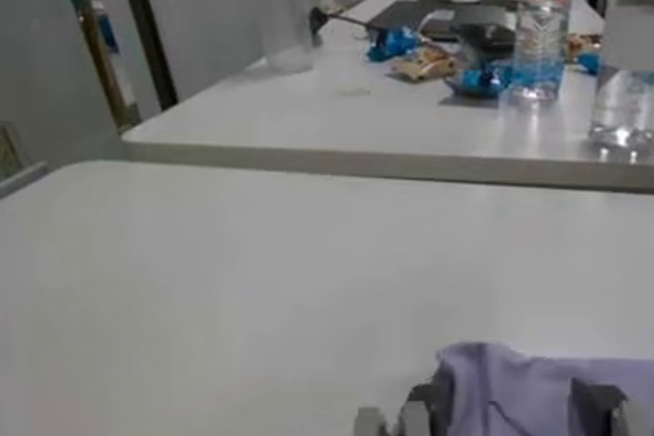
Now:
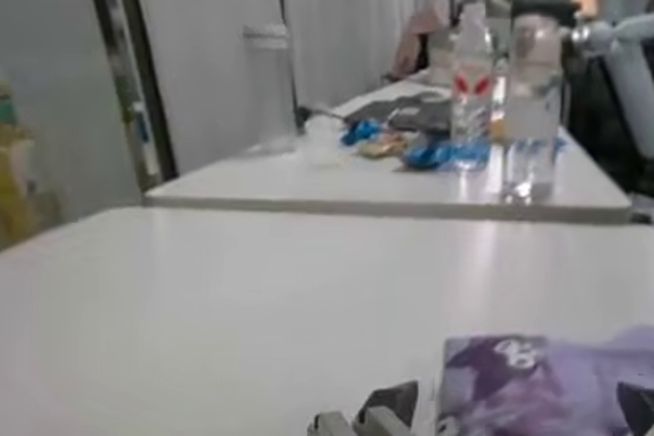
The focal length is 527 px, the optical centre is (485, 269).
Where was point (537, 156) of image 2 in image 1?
[650, 93]
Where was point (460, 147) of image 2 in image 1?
[524, 69]
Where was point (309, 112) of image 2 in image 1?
[324, 15]
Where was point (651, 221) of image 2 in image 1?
out of view
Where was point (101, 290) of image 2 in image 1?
[45, 324]
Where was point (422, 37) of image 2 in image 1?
out of view
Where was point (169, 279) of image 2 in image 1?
[150, 300]
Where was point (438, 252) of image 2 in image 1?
[537, 247]
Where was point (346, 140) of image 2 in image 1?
[373, 55]
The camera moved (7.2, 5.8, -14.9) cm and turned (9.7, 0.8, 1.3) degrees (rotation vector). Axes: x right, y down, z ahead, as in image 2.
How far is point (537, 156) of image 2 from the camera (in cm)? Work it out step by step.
Match in image 1: (650, 93)
Lens distortion: small
With the camera's turn undone = (650, 93) rotated by (-9.7, -0.8, -1.3) degrees = (633, 185)
Disparity in x = 633 - 537 = 96 px
Pixels from centre = 633 - 485 = 148 px
Depth = (focal length × move right - pixels from centre × move ahead) / disparity = (527 × 7.2 - 148 × (-14.9)) / 96 = (3794.4 - (-2205.2)) / 96 = 5999.6 / 96 = 62.5 cm
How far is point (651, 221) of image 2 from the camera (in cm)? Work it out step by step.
Match in image 1: out of view, so can't triangulate
Estimated depth ≈ 220.5 cm
